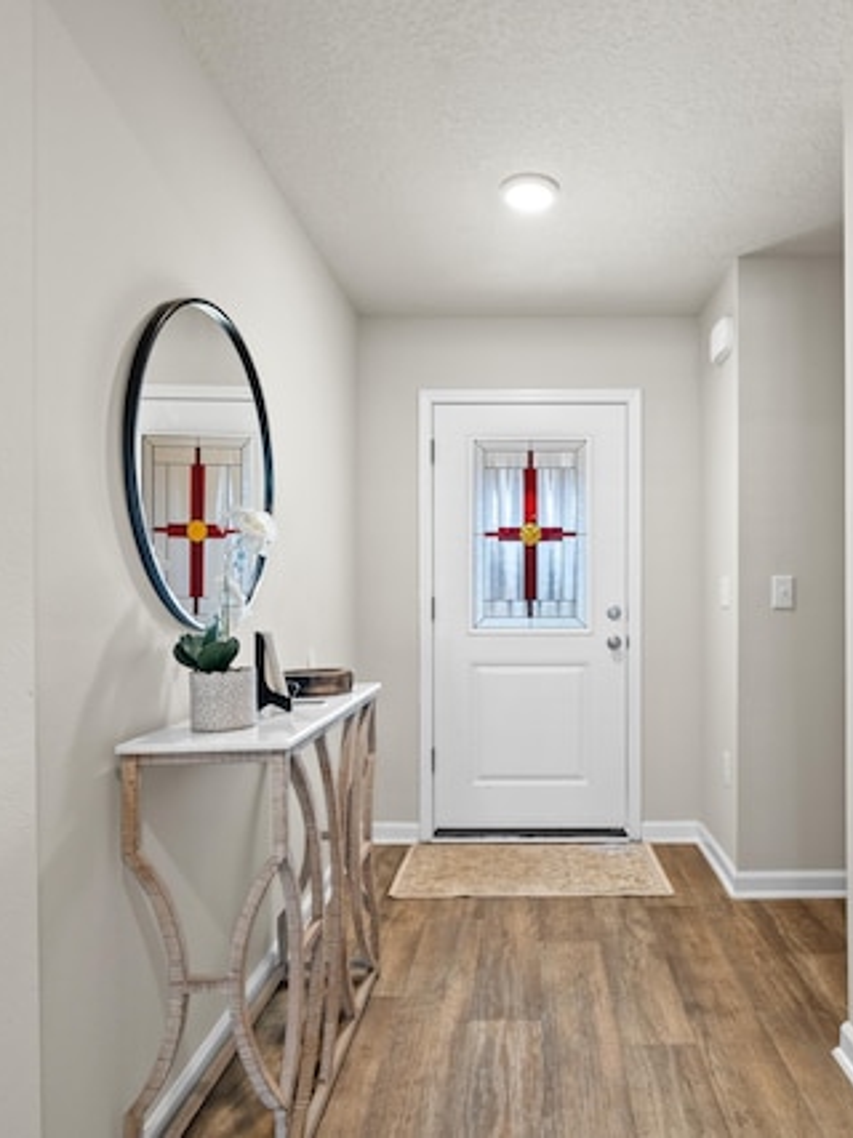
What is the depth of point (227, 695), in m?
1.816
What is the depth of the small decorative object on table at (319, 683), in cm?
243.0
